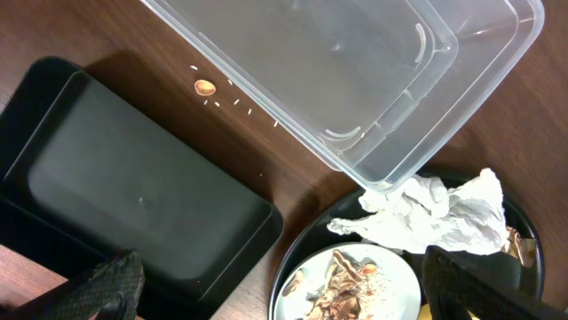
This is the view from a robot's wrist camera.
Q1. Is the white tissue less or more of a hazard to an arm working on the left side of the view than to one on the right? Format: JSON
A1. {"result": "less"}

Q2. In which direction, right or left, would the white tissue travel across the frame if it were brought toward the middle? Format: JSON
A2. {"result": "left"}

